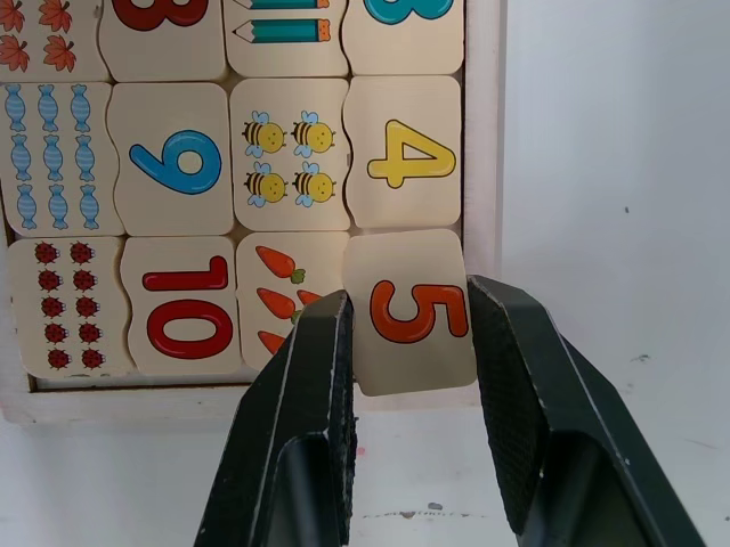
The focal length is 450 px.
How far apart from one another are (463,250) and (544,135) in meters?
0.034

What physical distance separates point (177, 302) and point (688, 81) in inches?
5.42

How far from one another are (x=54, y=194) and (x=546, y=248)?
0.402ft

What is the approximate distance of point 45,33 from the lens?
10.0 cm

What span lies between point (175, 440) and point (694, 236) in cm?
14.9

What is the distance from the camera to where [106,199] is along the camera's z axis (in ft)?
0.351

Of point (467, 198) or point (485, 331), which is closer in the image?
point (485, 331)

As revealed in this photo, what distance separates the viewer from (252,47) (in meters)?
0.102

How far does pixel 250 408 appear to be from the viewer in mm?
66

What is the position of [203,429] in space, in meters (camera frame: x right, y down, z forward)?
(-0.044, 0.043, 0.121)

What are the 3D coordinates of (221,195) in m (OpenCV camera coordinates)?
(-0.034, -0.018, 0.107)

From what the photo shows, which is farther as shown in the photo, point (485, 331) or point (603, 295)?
point (603, 295)

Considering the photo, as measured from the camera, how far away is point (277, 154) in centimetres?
10.6

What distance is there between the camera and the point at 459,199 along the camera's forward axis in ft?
0.355

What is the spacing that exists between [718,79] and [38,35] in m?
0.161

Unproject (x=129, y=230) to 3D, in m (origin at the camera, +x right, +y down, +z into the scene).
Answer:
(-0.057, -0.010, 0.108)

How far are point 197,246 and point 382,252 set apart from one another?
4.6 cm

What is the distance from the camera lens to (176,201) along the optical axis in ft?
0.351

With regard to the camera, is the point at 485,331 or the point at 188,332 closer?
the point at 485,331

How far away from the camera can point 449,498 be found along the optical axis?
0.415ft

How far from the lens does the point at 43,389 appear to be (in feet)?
0.392
